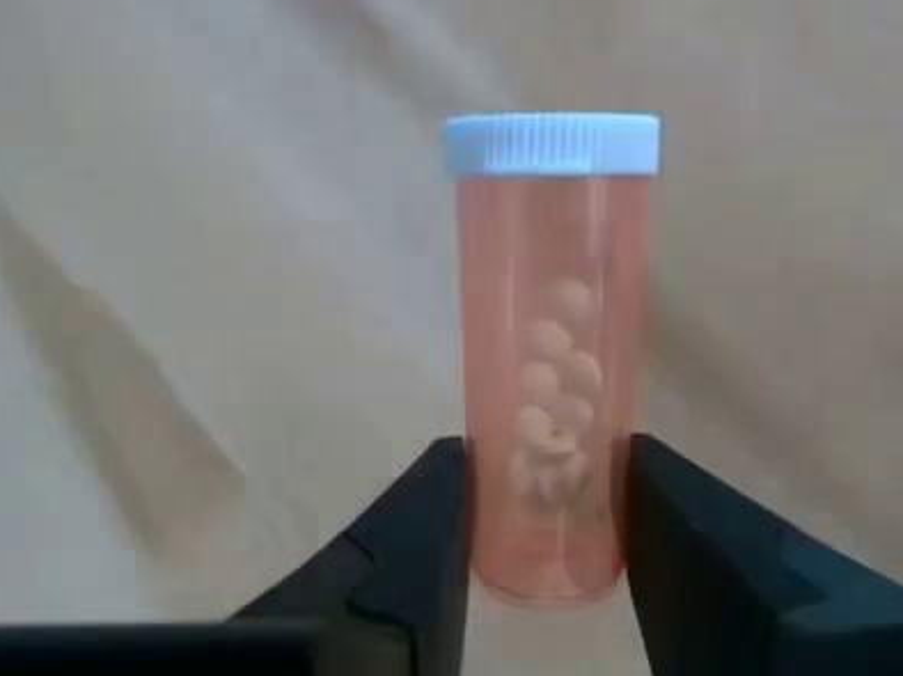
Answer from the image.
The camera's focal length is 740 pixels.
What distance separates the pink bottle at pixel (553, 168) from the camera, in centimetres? That's 8 centimetres.
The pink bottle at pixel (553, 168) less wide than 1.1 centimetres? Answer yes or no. No.
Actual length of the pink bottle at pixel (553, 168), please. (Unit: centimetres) Somewhere around 6 centimetres.
